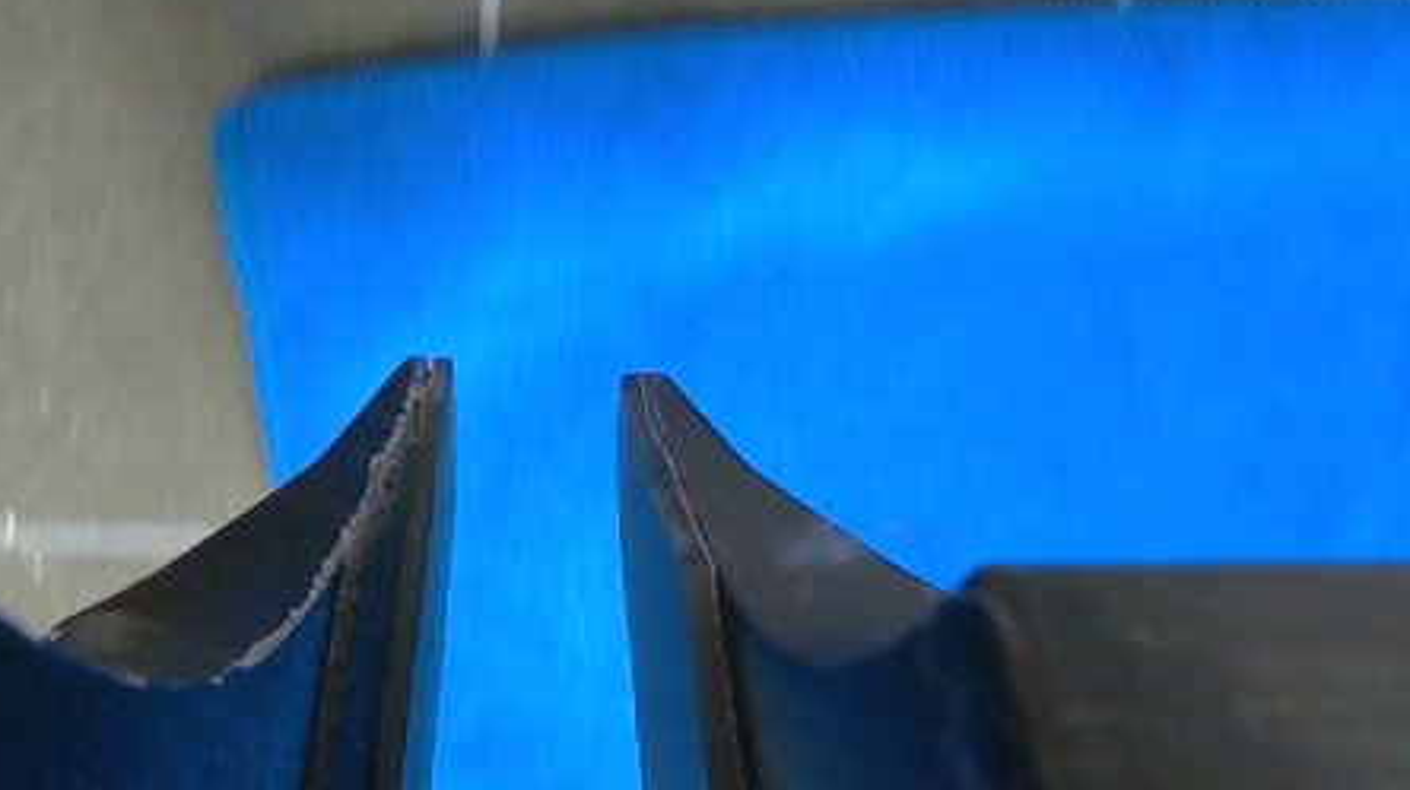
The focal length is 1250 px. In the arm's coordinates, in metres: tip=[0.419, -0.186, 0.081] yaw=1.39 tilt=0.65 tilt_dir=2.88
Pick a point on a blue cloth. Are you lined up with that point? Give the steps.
Blue cloth: pixel (1078, 283)
Where the gripper would land if lowered straight down: (515, 266)
Offset right in the picture ≈ 0.097 m
Offset up in the picture ≈ -0.004 m
Picture right, in the arm's axes = (cos(yaw), sin(yaw)) = (cos(1.39), sin(1.39)) = (0.180, 0.984)
Picture up, in the arm's axes = (-sin(yaw), cos(yaw)) = (-0.984, 0.180)
Move = offset right × picture right + offset up × picture up = 0.097 × (0.180, 0.984) + (-0.004) × (-0.984, 0.180) = (0.021, 0.095) m
Target = tip + move = (0.419, -0.186) + (0.021, 0.095) = (0.440, -0.091) m
Distance to move = √(0.021² + 0.095²) = 0.097 m
Lined up (within 0.02 m)? 0.097 ≥ 0.02, so no
